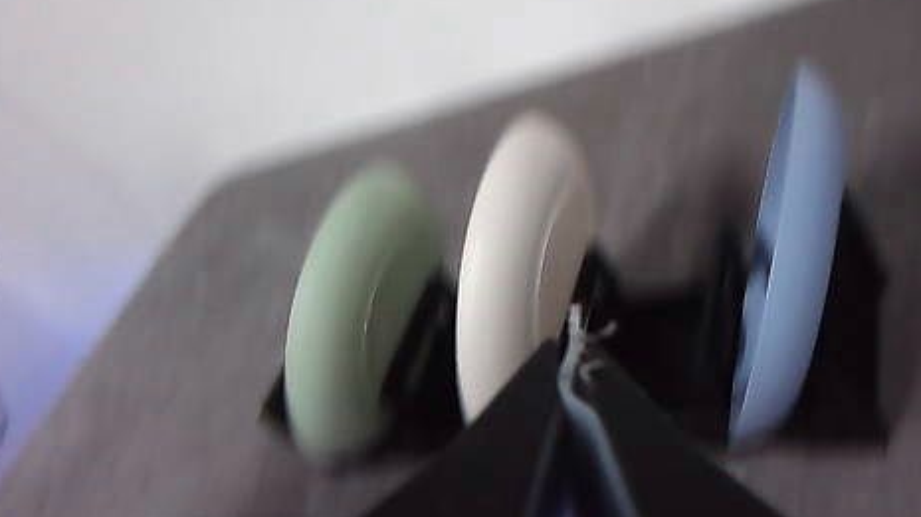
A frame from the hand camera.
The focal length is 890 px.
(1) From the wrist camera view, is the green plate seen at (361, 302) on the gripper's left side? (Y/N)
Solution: Y
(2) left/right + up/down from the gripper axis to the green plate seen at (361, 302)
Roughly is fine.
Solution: left: 128 millimetres / down: 188 millimetres
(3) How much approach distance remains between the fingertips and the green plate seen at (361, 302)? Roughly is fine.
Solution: approximately 367 millimetres
